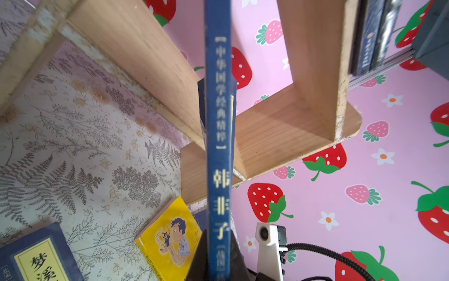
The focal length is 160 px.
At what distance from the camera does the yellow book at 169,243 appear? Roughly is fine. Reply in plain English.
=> It's roughly 0.36 metres from the lens.
